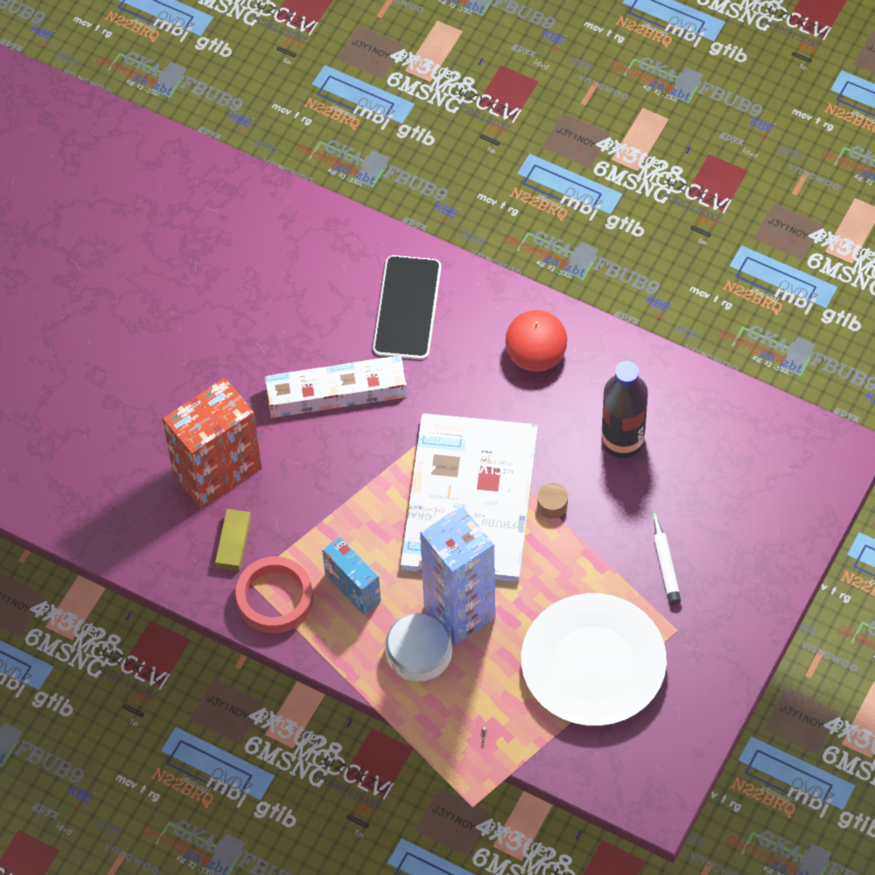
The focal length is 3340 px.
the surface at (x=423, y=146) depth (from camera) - 5.50 metres.
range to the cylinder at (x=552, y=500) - 4.38 metres.
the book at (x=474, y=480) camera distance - 4.41 metres.
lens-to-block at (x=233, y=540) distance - 4.38 metres.
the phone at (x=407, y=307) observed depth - 4.55 metres.
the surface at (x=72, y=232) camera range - 4.63 metres.
